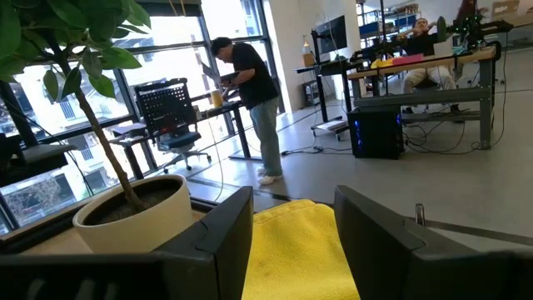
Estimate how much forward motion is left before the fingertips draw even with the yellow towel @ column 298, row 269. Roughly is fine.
Roughly 4 in.
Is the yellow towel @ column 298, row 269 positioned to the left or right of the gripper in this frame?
Right.
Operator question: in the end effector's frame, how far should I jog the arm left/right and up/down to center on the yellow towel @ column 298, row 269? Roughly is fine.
Right: 1 in, down: 5 in.
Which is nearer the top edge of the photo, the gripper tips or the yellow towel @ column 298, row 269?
The gripper tips.
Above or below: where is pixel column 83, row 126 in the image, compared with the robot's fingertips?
Above.
